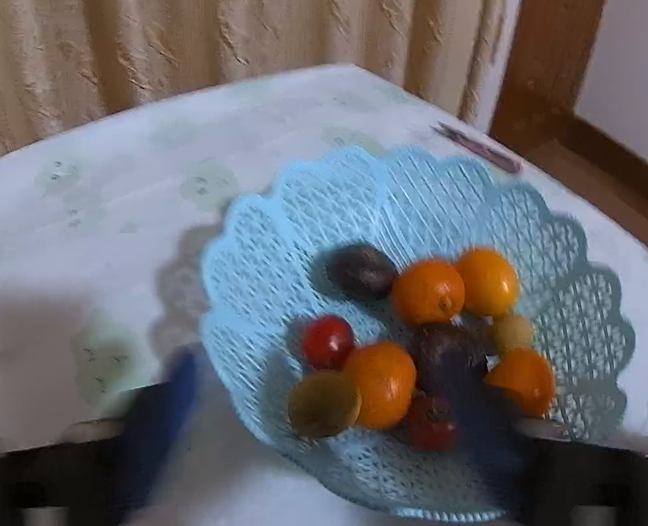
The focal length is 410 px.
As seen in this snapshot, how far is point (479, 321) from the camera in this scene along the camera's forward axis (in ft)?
0.709

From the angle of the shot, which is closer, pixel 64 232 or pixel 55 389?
pixel 55 389

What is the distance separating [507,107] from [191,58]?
1.329 metres

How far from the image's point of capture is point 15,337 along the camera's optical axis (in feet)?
0.647

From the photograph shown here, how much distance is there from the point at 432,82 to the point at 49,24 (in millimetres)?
778

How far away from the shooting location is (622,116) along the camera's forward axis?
1711 mm

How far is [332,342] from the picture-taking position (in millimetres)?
187

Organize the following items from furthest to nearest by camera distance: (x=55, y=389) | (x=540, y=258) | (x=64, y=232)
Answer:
1. (x=64, y=232)
2. (x=540, y=258)
3. (x=55, y=389)

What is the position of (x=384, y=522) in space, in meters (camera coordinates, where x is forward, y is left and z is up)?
(0.152, -0.027, -0.115)

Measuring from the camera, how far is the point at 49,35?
42.4 cm

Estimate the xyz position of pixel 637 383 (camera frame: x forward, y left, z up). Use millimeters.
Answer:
(196, -202, -81)

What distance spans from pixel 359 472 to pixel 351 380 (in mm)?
39

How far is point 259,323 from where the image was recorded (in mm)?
194

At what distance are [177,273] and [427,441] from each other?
0.175 meters

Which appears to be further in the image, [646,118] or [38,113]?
[646,118]

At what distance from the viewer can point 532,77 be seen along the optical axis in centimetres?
142.7

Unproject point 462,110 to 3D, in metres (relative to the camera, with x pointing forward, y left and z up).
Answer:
(0.952, -0.360, 0.390)

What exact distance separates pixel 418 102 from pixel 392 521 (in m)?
0.422

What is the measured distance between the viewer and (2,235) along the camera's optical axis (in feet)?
0.825

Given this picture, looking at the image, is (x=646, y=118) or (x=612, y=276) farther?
(x=646, y=118)

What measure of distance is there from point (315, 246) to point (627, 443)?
0.227 meters

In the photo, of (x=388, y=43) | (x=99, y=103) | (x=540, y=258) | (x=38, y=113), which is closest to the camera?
(x=540, y=258)

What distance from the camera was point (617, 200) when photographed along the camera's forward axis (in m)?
1.698
